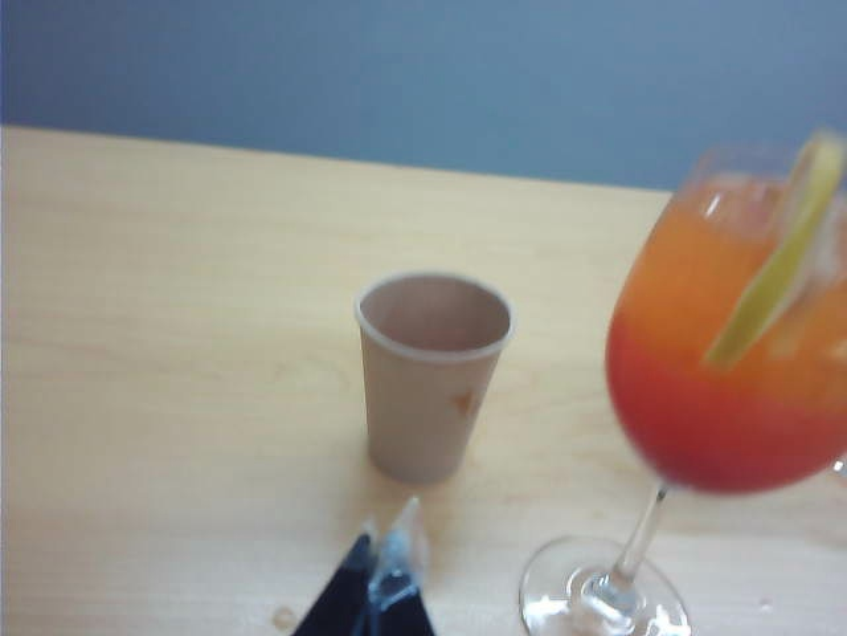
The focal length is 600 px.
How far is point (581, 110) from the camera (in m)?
0.680
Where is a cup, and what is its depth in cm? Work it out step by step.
Position in the image: (437, 330)
Edge pixels: (429, 271), (448, 474)
Apparent size = √((448 − 429)² + (474 − 271)²) = 204 px
Real size ≈ 10.6 cm
Distance from the camera = focal length × real size / apparent size = 600 × 10.6 / 204 = 31.2 cm
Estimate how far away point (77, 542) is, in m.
0.262
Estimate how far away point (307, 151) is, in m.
0.693
